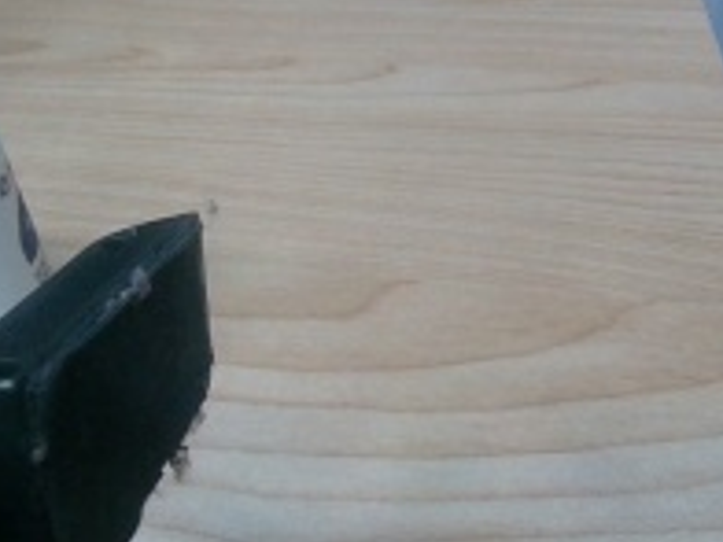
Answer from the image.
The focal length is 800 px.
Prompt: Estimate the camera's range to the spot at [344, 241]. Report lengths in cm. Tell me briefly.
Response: The spot at [344, 241] sits 19.3 cm from the camera.

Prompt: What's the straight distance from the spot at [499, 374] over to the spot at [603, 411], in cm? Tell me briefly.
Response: The estimated distance from the spot at [603, 411] to the spot at [499, 374] is 2.1 cm.

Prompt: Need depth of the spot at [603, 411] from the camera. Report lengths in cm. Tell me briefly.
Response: From where the picture was taken, the spot at [603, 411] is about 15.3 cm away.

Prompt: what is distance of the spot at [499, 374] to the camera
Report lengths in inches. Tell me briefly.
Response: The range from the camera to the spot at [499, 374] is 6.3 in.

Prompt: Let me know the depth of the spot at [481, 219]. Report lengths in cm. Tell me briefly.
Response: Relative to the camera, the spot at [481, 219] sits at a depth of 19.6 cm.

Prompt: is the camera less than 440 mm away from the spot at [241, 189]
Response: Yes.

